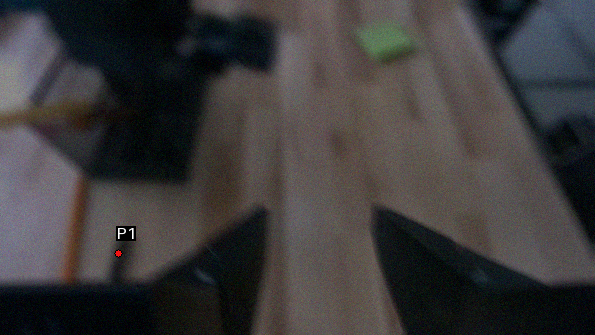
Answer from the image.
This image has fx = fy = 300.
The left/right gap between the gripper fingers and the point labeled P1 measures 18.5 cm to the left.
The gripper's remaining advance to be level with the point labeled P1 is 14.5 cm.
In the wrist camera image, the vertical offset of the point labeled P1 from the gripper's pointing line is 11.8 cm down.
